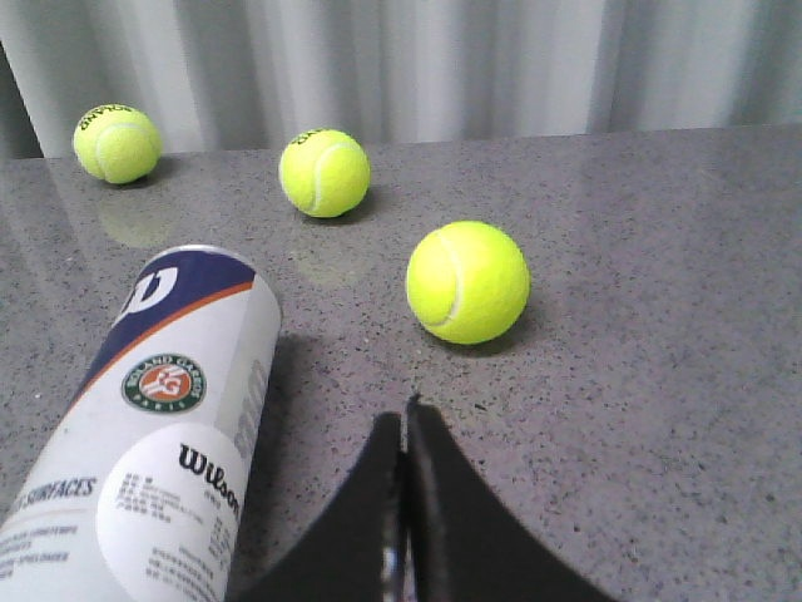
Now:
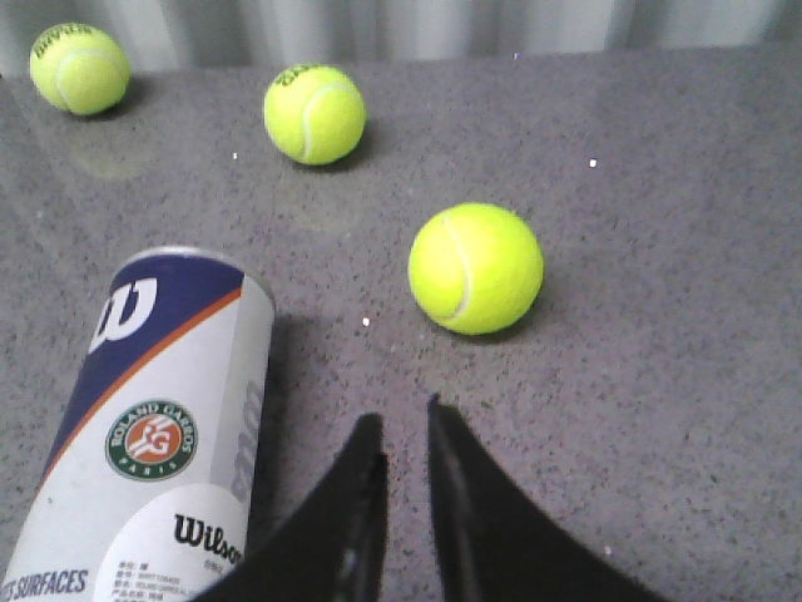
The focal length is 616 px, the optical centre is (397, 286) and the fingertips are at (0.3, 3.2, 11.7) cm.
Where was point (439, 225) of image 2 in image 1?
[433, 237]
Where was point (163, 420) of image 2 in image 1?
[176, 369]
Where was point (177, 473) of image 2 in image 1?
[185, 412]
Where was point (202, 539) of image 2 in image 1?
[204, 471]
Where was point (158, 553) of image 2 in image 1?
[162, 472]
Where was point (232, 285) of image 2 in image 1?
[244, 278]
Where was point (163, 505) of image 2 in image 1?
[170, 434]
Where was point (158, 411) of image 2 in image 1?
[172, 362]
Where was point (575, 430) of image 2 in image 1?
[565, 427]
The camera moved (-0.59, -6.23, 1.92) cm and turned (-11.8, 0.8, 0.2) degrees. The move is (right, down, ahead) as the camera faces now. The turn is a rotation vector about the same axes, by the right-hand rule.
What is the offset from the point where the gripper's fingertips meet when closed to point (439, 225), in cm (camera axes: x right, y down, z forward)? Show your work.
In image 1: (433, 237)
Lens distortion: small
Corrected for the turn = (433, 237) rotated by (11.8, -0.8, -0.2) degrees = (425, 105)
Shift in y = 105 - 225 = -120 px
Pixels from centre = 105 - 286 = -181 px
Depth = (focal length * move down - pixels from centre * move ahead) / shift = (616 * (-6.23) - (-181) * 1.92) / (-120) = (-3837.68 - (-347.52)) / (-120) = -3490.16 / (-120) = 29.1 cm
Right of the camera = (x - centre x) * depth / focal length = (439 - 397) * 29.1 / 616 = 2.0 cm
Down from the camera = (y - centre y) * depth / focal length = (225 - 286) * 29.1 / 616 = -2.9 cm
Offset = (right, down, depth) - fingertips = (2.0, -2.9, 29.1) - (0.3, 3.2, 11.7) = (1.7, -6.1, 17.4) cm
Between the fingers? no
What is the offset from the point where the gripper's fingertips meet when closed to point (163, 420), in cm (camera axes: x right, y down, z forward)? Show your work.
In image 1: (176, 369)
Lens distortion: small
Corrected for the turn = (176, 369) rotated by (11.8, -0.8, -0.2) degrees = (168, 242)
Shift in y = 242 - 420 = -178 px
Pixels from centre = 242 - 286 = -44 px
Depth = (focal length * move down - pixels from centre * move ahead) / shift = (616 * (-6.23) - (-44) * 1.92) / (-178) = (-3837.68 - (-84.48)) / (-178) = -3753.2 / (-178) = 21.1 cm
Right of the camera = (x - centre x) * depth / focal length = (163 - 397) * 21.1 / 616 = -8.0 cm
Down from the camera = (y - centre y) * depth / focal length = (420 - 286) * 21.1 / 616 = 4.6 cm
Offset = (right, down, depth) - fingertips = (-8.0, 4.6, 21.1) - (0.3, 3.2, 11.7) = (-8.3, 1.4, 9.4) cm
Between the fingers? no
